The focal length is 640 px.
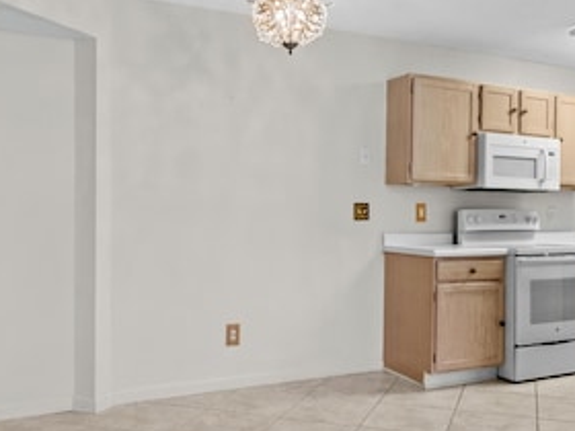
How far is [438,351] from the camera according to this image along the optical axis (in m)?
3.80

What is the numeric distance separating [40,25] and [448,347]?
9.40ft

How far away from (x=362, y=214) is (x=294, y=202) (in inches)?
19.4

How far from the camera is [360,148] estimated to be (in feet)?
13.8

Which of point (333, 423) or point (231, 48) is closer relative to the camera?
point (333, 423)

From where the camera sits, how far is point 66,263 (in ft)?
11.5

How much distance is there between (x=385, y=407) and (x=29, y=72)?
2588mm

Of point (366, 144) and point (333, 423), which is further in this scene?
point (366, 144)

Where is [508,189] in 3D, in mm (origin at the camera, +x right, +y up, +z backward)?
(1557, 181, -4372)

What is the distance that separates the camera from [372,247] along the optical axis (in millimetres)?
4249

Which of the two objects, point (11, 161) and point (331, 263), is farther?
point (331, 263)

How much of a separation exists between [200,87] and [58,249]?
120cm

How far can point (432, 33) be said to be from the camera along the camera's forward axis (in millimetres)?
4178

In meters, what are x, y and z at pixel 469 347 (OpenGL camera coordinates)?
(1.13, -0.82, -3.89)

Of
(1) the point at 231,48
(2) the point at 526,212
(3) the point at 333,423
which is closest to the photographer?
(3) the point at 333,423

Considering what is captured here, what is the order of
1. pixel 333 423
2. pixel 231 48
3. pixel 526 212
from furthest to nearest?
pixel 526 212, pixel 231 48, pixel 333 423

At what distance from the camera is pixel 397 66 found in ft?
14.3

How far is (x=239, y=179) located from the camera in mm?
3872

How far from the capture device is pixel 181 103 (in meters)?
3.72

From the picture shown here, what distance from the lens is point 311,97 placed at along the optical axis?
406 centimetres

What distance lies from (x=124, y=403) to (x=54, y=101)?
1.67 meters

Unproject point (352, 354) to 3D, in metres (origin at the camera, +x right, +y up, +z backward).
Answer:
(0.44, -0.91, -4.19)

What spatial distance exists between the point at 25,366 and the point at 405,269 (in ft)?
7.38
